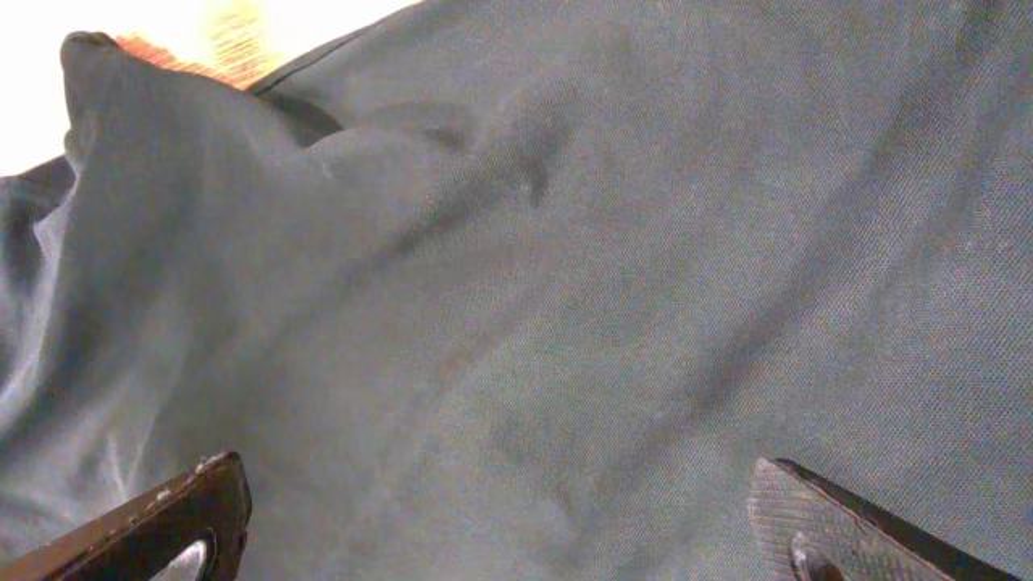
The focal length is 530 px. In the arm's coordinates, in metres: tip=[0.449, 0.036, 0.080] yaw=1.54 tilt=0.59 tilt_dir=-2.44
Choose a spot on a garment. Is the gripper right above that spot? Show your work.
Garment: pixel (578, 250)
Spot straight below the gripper: (620, 391)
Error right in the picture ~ -0.014 m
Error up in the picture ~ 0.048 m
Picture right, in the arm's axes = (cos(yaw), sin(yaw)) = (cos(1.54), sin(1.54)) = (0.031, 1.000)
Picture up, in the arm's axes = (-sin(yaw), cos(yaw)) = (-1.000, 0.031)
Move = error right * picture right + error up * picture up = -0.014 * (0.031, 1.000) + 0.048 * (-1.000, 0.031) = (-0.048, -0.013) m
Target = tip + move = (0.449, 0.036) + (-0.048, -0.013) = (0.401, 0.023) m
Length of the move = sqrt((-0.048)**2 + (-0.013)**2) = 0.050 m
Lined up (within 0.02 m)? 0.050 >= 0.02, so no
